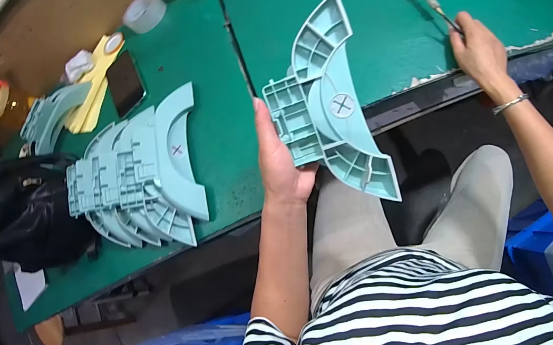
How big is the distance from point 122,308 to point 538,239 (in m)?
1.79

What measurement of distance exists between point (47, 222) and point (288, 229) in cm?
46.7

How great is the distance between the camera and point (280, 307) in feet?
1.27

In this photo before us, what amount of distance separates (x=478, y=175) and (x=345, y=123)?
435 mm

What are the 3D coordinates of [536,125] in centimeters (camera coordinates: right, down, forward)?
(32.6, -7.5, 31.5)

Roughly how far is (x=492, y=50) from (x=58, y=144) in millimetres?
931

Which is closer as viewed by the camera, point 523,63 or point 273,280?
point 273,280

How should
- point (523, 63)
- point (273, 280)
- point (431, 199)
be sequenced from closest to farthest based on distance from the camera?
1. point (273, 280)
2. point (523, 63)
3. point (431, 199)

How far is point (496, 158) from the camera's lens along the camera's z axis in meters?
0.60

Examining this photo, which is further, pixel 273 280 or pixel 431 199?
pixel 431 199

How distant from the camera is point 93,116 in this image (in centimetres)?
66.3

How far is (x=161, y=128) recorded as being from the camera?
52.9 centimetres

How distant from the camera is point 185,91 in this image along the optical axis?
0.57 metres

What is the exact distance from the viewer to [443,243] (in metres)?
0.57

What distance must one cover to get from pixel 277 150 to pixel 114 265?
0.45 m

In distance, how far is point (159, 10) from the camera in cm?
65.5

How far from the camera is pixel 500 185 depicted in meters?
0.56

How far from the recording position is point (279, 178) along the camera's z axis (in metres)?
0.36

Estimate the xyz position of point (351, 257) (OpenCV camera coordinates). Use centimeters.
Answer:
(14.5, 16.5, 60.5)

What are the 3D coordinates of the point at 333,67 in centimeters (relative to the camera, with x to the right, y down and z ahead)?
(6.0, -11.9, 34.8)

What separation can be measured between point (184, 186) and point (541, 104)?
1354mm

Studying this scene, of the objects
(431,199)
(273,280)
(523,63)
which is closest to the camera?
(273,280)
